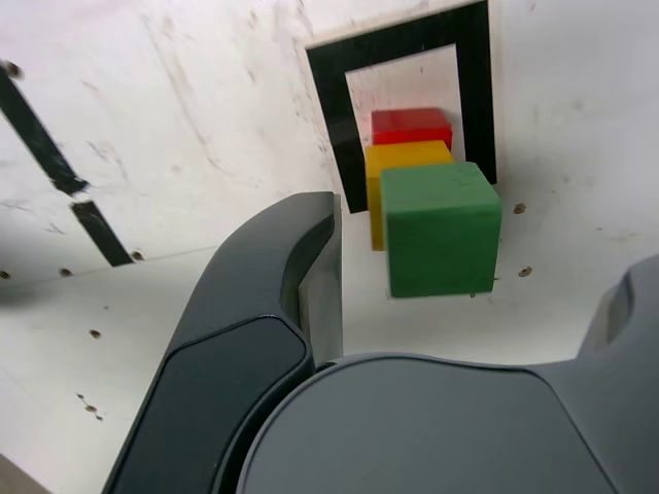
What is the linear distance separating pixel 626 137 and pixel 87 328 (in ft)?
1.390

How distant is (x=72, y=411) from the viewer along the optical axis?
0.430m

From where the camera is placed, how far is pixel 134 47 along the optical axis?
217 millimetres

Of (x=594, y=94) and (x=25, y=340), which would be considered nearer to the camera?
(x=594, y=94)

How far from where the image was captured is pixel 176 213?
27.7 cm

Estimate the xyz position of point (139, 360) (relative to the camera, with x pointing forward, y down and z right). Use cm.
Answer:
(37.3, 10.6, -17.4)

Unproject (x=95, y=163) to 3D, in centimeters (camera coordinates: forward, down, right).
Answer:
(25.8, -5.5, -15.0)

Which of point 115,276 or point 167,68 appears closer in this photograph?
point 167,68

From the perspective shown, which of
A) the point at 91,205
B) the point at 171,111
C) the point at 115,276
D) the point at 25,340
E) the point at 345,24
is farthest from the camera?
the point at 25,340

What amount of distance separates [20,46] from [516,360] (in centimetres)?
40.6

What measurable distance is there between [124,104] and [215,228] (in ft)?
0.312

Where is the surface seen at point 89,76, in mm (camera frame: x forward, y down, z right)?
(227, -98, -135)

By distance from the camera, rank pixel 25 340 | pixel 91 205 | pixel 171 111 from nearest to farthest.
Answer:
1. pixel 171 111
2. pixel 91 205
3. pixel 25 340

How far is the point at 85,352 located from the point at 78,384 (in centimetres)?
5.6

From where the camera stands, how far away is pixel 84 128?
245 millimetres

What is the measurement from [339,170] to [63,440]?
47.4cm

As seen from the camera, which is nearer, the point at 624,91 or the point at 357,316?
the point at 624,91

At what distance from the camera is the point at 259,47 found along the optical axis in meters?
0.213

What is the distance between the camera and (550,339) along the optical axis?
12.57 inches

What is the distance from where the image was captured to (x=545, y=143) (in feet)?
0.756

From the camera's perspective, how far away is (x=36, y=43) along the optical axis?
0.219m

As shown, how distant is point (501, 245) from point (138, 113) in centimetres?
24.7

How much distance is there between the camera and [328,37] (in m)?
0.207
